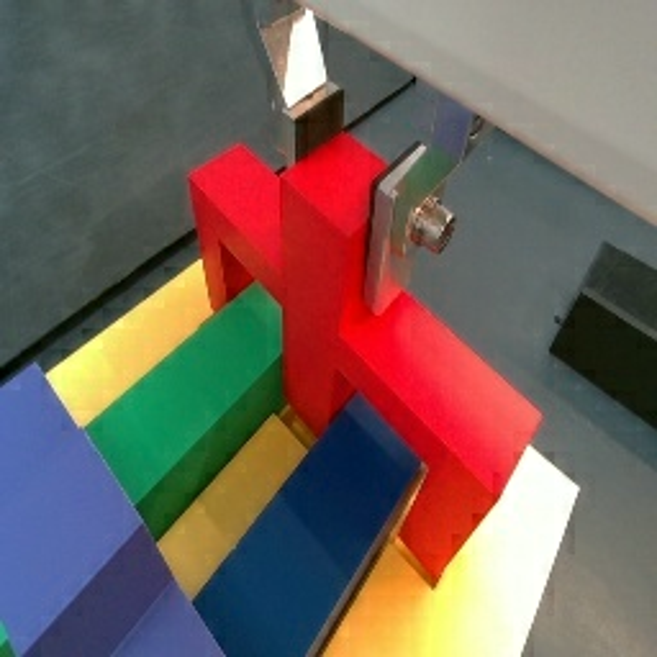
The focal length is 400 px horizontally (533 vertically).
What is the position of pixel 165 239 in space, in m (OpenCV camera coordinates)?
(-0.130, -0.057, 0.335)

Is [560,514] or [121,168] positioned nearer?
[560,514]

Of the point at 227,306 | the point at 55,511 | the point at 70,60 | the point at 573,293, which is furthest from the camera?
the point at 573,293

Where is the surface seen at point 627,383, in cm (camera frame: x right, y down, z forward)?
(21.5, 2.7, 27.8)

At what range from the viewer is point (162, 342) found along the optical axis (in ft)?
0.732

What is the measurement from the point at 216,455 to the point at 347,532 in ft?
0.220

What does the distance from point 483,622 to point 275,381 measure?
0.117 metres

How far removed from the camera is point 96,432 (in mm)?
163

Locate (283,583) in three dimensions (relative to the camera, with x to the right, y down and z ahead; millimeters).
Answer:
(-13, 65, 138)

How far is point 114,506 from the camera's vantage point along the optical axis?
10.0 cm

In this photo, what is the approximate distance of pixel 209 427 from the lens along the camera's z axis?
168 millimetres

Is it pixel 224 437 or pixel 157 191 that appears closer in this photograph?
pixel 224 437

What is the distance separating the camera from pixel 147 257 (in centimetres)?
32.5

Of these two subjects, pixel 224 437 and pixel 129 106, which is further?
pixel 129 106

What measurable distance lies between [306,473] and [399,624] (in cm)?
5.8

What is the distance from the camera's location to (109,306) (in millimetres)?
309

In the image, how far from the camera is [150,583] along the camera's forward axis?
0.113 meters

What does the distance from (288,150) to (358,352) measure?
5.6 cm

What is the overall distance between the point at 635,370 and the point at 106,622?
1.052 feet

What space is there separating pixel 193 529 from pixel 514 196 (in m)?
0.398

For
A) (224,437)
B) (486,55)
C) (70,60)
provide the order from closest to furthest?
(486,55), (224,437), (70,60)

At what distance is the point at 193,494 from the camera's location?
0.588 ft

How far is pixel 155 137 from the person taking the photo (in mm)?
332
